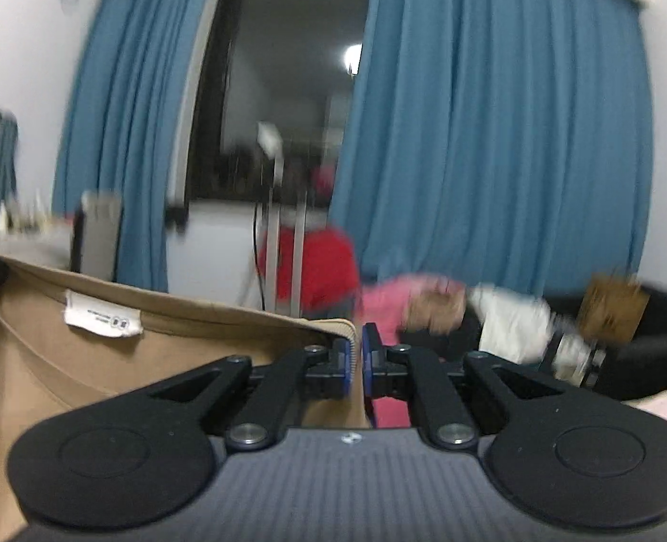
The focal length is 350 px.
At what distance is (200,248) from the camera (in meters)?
1.54

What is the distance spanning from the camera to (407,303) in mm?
1256

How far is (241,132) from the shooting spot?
1.60 meters

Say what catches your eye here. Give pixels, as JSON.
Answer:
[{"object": "tan shirt", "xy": [61, 381]}, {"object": "black sofa", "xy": [657, 348]}]

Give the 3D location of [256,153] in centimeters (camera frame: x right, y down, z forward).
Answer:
(-37.5, -55.9, 161.7)

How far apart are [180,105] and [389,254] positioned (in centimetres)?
114.3

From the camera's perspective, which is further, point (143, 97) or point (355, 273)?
point (143, 97)

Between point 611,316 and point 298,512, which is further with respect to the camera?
point 611,316

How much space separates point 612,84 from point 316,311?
179.6 centimetres

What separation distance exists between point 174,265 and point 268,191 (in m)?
0.92

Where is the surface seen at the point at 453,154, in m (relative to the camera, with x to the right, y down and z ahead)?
(0.490, -0.477, 1.343)

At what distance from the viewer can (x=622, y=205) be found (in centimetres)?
130.7

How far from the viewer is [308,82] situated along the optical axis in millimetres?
1522

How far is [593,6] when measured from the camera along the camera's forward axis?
1.08 metres

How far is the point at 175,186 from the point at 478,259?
4.661ft

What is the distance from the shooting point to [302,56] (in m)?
1.50

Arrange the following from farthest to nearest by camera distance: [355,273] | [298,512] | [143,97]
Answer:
[143,97]
[355,273]
[298,512]

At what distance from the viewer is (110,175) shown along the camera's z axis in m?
1.40
